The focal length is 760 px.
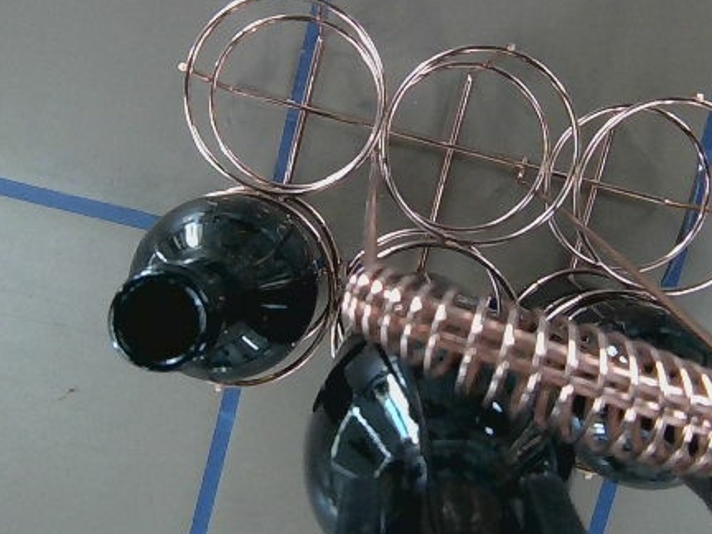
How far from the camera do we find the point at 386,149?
0.405 meters

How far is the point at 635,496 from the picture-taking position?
47.0 cm

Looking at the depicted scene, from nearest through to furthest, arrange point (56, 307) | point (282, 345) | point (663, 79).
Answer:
point (282, 345), point (663, 79), point (56, 307)

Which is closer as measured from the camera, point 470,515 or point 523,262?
point 470,515

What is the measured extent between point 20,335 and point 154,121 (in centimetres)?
15.1

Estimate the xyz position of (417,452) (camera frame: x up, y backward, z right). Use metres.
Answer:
(-0.040, -0.166, 0.013)

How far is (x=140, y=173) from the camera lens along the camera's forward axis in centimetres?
44.7

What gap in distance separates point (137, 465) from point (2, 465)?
0.081m

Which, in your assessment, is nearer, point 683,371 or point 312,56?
point 683,371

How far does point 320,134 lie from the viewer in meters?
0.440

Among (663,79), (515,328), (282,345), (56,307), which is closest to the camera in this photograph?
(515,328)

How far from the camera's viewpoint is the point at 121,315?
0.197 meters

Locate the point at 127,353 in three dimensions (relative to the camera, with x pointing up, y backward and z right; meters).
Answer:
(-0.022, -0.198, -0.058)

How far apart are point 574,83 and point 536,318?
0.337 metres

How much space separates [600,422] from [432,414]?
0.055 m

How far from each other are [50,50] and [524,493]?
390 mm

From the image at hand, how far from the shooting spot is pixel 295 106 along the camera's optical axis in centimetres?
43.6

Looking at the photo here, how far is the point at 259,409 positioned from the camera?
0.468 m

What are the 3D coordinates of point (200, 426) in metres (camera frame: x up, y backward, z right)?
(-0.096, -0.471, -0.094)

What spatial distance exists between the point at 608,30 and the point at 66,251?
0.340m

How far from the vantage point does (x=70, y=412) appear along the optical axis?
472mm

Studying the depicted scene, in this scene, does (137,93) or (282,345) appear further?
(137,93)

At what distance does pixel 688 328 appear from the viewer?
0.293 m
